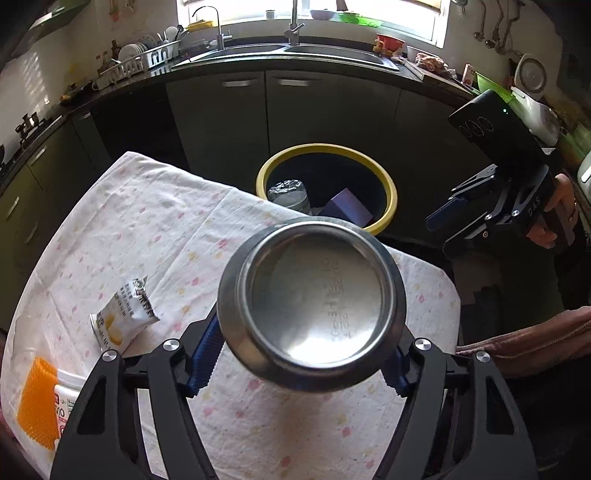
Does this frame include the cloth-covered table?
yes

What's the depth to the snack wrapper at pixel (x=124, y=314)?
about 15.5 cm

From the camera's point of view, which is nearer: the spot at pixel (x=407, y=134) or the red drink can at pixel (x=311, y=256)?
red drink can not found

Q: distance between the spot at pixel (x=348, y=432) and the yellow-rimmed bin at pixel (x=388, y=185)?
about 36.0 cm

